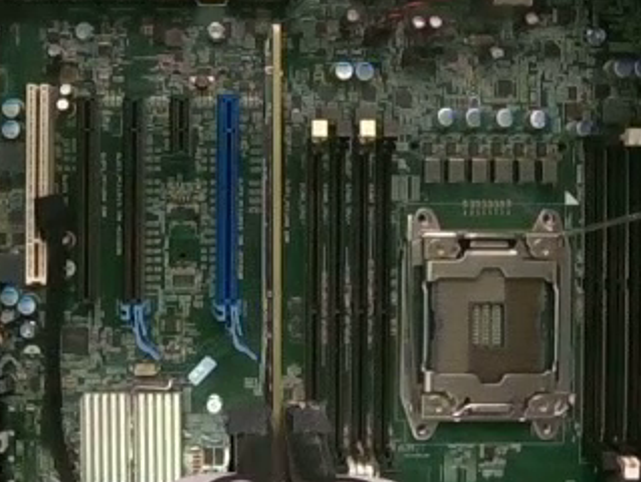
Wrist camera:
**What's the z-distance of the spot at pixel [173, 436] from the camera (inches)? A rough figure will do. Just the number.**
14

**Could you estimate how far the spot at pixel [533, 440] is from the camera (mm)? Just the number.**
378

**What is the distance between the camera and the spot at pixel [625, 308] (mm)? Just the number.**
376

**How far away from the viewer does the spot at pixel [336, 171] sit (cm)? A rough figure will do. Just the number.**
35

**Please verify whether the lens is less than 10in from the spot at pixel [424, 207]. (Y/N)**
N

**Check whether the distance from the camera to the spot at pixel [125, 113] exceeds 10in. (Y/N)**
Y

